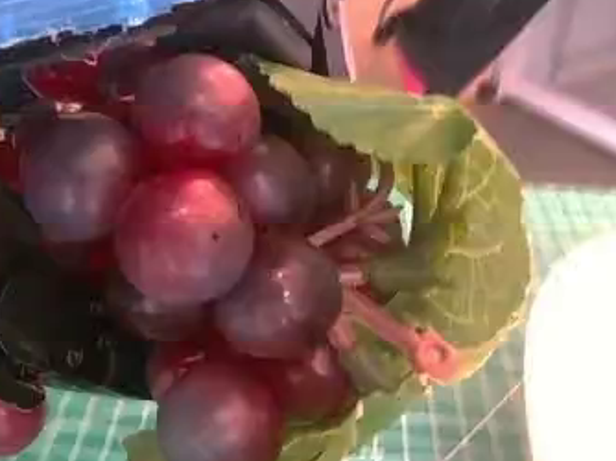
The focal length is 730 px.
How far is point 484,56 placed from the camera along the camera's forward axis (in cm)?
204.4

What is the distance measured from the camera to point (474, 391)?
0.917 feet

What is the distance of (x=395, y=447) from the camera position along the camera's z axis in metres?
0.256

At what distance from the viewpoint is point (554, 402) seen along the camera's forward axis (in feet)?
0.651

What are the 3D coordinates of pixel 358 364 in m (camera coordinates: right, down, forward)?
(0.007, 0.021, 0.117)

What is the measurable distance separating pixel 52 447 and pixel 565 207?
10.65 inches

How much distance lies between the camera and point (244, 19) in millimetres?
121

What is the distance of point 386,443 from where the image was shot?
257 millimetres

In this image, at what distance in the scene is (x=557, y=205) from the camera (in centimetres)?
38.4

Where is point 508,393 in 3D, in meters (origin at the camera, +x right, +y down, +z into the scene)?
(0.071, 0.059, 0.280)

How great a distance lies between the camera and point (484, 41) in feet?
6.615

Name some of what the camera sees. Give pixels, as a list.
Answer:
- grapes [170,248]

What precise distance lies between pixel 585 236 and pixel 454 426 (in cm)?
14.1
